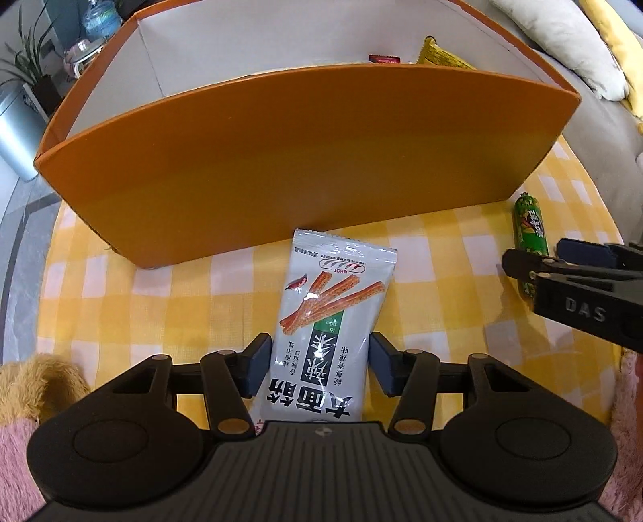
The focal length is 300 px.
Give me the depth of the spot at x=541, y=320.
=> 169 millimeters.
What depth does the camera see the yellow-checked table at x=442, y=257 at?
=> 186 millimeters.
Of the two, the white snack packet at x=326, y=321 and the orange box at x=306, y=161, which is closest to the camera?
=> The orange box.
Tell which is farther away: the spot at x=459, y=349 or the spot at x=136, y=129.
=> The spot at x=459, y=349.
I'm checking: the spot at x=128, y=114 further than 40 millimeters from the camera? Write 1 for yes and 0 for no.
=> 1
